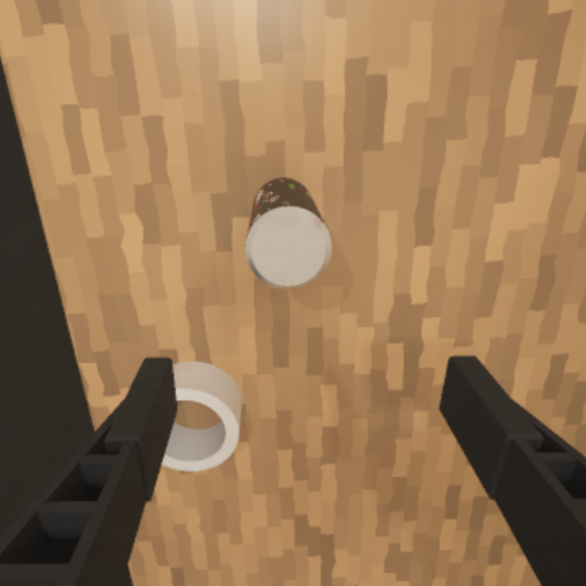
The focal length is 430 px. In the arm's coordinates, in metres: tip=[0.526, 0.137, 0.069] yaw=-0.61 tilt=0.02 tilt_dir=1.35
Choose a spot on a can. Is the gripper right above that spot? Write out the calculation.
Can: pixel (287, 236)
Going straight down, the gripper lands at: (287, 228)
Offset right in the picture ≈ 0.000 m
Offset up in the picture ≈ -0.005 m
Picture right, in the arm's axes = (cos(yaw), sin(yaw)) = (cos(-0.61), sin(-0.61)) = (0.820, -0.573)
Picture up, in the arm's axes = (-sin(yaw), cos(yaw)) = (0.573, 0.820)
Move = offset right × picture right + offset up × picture up = 0.000 × (0.820, -0.573) + (-0.005) × (0.573, 0.820) = (-0.003, -0.004) m
New position = tip + move = (0.526, 0.137) + (-0.003, -0.004) = (0.523, 0.133) m
Distance to move = √((-0.003)² + (-0.004)²) = 0.005 m
Lined up (within 0.02 m)? 0.005 < 0.02, so yes
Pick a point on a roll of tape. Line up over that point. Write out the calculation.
Roll of tape: pixel (207, 440)
Going straight down, the gripper lands at: (287, 228)
Offset right in the picture ≈ -0.078 m
Offset up in the picture ≈ -0.261 m
Picture right, in the arm's axes = (cos(yaw), sin(yaw)) = (cos(-0.61), sin(-0.61)) = (0.820, -0.573)
Picture up, in the arm's axes = (-sin(yaw), cos(yaw)) = (0.573, 0.820)
Move = offset right × picture right + offset up × picture up = -0.078 × (0.820, -0.573) + (-0.261) × (0.573, 0.820) = (-0.214, -0.169) m
New position = tip + move = (0.526, 0.137) + (-0.214, -0.169) = (0.312, -0.032) m
Distance to move = √((-0.214)² + (-0.169)²) = 0.273 m
Lined up to begin with (within 0.02 m)? 0.273 ≥ 0.02, so no
